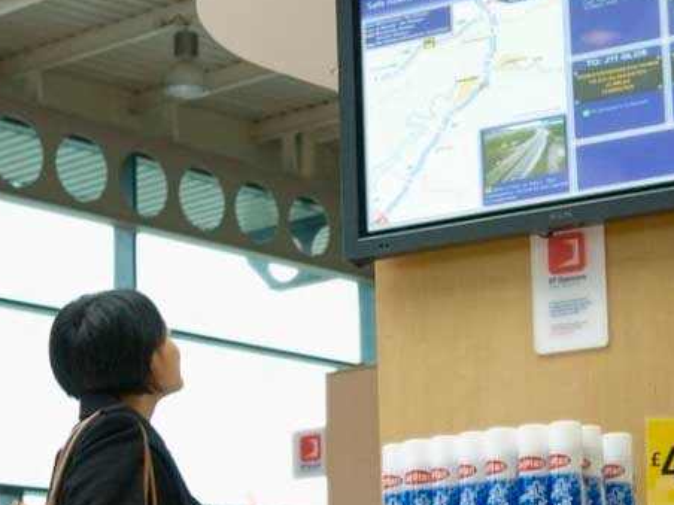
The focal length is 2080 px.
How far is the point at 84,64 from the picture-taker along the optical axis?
1392cm

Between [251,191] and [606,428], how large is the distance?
11.2 meters

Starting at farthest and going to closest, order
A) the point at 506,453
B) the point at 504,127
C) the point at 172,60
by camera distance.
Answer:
1. the point at 172,60
2. the point at 504,127
3. the point at 506,453

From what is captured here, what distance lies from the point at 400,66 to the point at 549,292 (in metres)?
0.61

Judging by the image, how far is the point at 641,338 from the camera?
173 inches

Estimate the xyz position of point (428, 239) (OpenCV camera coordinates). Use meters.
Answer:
(0.20, -0.03, 4.56)

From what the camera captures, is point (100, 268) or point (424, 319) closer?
point (424, 319)

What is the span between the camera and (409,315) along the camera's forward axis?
4793 millimetres

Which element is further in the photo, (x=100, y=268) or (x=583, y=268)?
(x=100, y=268)

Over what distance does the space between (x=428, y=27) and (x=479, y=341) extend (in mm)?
712

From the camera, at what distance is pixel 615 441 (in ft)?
12.7

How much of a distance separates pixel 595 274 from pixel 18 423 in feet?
33.2

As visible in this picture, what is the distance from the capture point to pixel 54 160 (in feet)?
45.6

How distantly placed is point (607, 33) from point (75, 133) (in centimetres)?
992

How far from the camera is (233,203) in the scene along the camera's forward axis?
49.7 feet

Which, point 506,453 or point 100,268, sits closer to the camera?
point 506,453

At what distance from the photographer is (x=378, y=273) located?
4.84 m

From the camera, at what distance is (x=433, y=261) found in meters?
4.77

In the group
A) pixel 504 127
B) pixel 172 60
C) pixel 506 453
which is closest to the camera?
pixel 506 453

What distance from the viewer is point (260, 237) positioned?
15.5m

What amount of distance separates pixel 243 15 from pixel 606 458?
191 centimetres

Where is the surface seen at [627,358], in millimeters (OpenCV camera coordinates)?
(619, 226, 4418)

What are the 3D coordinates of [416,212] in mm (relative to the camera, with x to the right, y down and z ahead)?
(176, -89, 4600)
